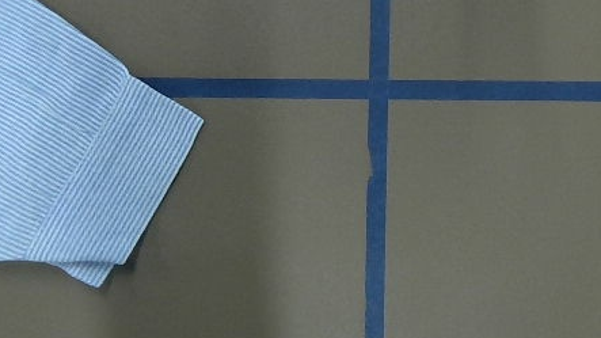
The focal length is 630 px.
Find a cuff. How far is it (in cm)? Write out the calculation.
Location: (92, 227)
Endpoints: (67, 270), (167, 99)
Size in pixels = sqrt((167 - 67)**2 + (270 - 99)**2) = 198 px
Physical size ~ 10.0 cm
Distance = focal length * physical size / size in pixels = 630 * 10.0 / 198 = 31.8 cm
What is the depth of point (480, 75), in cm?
31.7
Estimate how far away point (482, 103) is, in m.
0.317
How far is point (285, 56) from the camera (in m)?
0.317
